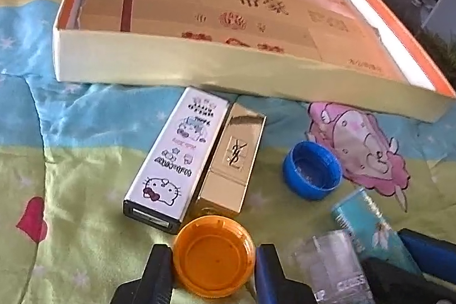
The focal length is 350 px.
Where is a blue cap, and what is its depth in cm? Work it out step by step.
Pixel: (311, 168)
Edge pixels: (290, 149), (332, 192)
Size in pixels = sqrt((332 - 290)^2 + (192 - 149)^2) = 60 px
True size ≈ 3.1 cm
Depth = focal length * true size / size in pixels = 350 * 3.1 / 60 = 18.1 cm
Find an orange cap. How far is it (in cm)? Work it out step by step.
Pixel: (214, 257)
Edge pixels: (209, 214), (219, 298)
Size in pixels = sqrt((219 - 209)^2 + (298 - 214)^2) = 85 px
True size ≈ 3.0 cm
Depth = focal length * true size / size in pixels = 350 * 3.0 / 85 = 12.4 cm
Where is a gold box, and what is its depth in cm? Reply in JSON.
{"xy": [231, 159], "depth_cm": 15.2}
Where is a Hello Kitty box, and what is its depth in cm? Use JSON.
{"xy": [175, 157], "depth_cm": 15.0}
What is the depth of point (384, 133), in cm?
22.2
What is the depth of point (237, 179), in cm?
14.6
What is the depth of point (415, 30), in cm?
137.8
